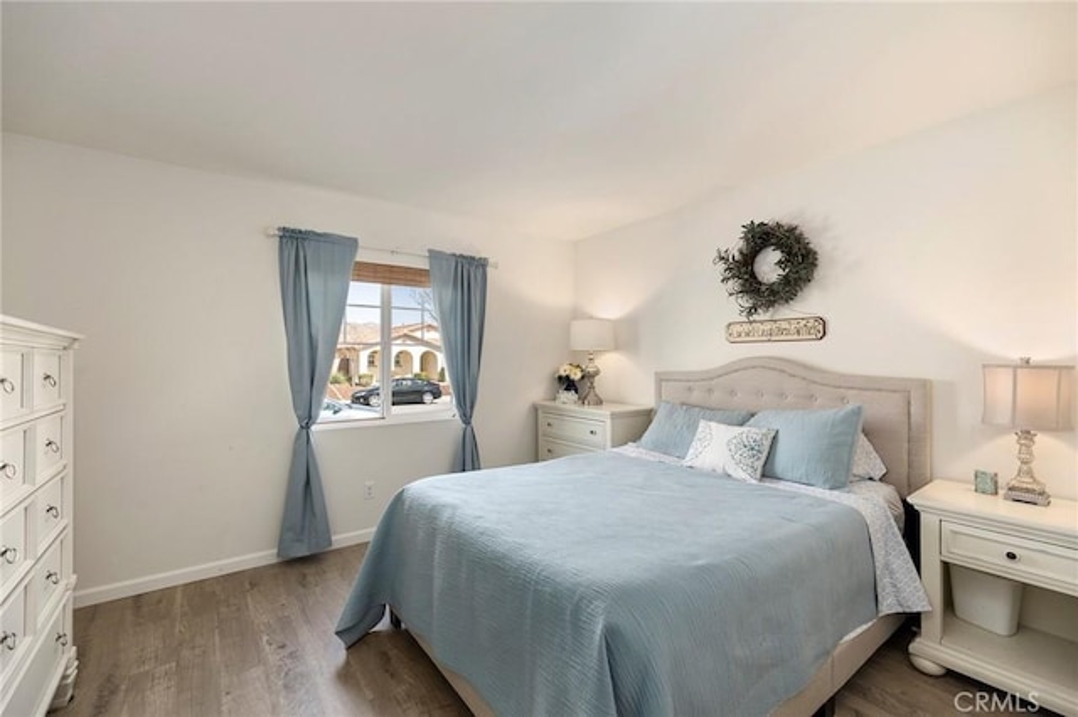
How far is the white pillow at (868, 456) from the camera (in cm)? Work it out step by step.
Opposite edges: (861, 431), (861, 480)
Real span ≈ 24.4 cm
Apparent span = 480 − 431 = 49 px
Focal length ≈ 500 px
Depth = focal length × real span / apparent span = 500 × 24.4 / 49 = 249.0 cm
